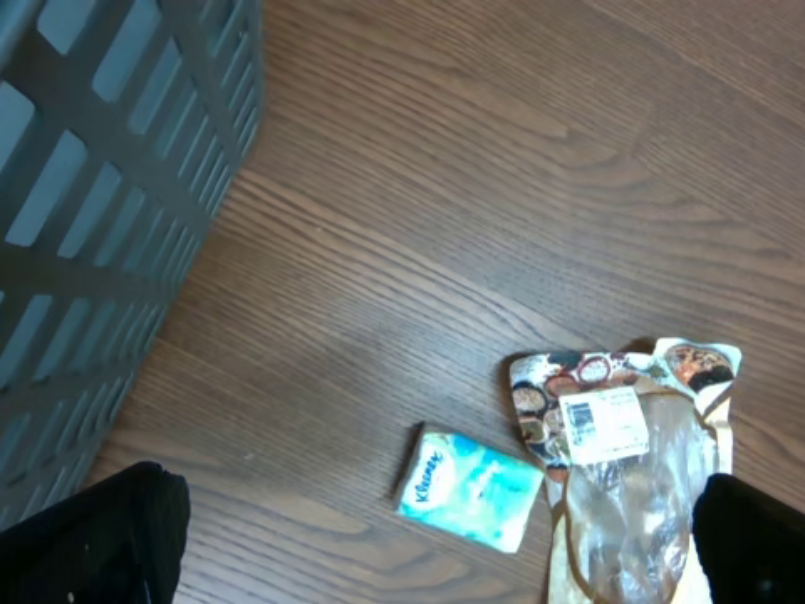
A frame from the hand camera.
What's the distance from the claw tips to the glossy teal tissue pack?
=> 22.6 centimeters.
Quick one: in the hand's frame, is the grey slatted basket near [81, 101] up or down from the tool line, and how far?
=> Up 5.9 centimeters.
How far must you still advance to be level with the grey slatted basket?
=> 6.2 centimeters.
